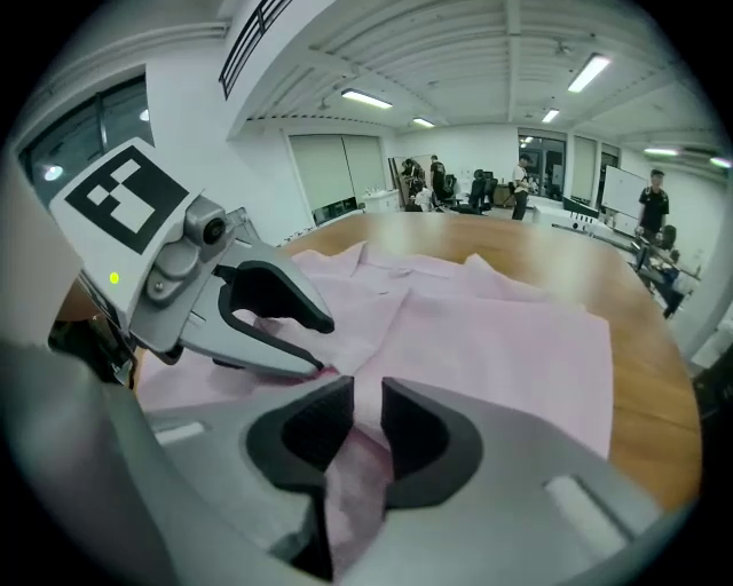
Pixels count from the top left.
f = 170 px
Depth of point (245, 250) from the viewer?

approximately 11.9 centimetres

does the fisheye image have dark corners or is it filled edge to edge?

The corners are dark, with the scene inside a rounded fisheye view.

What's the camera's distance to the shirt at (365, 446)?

approximately 9.5 centimetres

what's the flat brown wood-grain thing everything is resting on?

a wooden table

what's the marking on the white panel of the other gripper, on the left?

black and white square fiducial marker

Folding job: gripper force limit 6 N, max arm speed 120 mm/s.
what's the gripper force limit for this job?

6 N

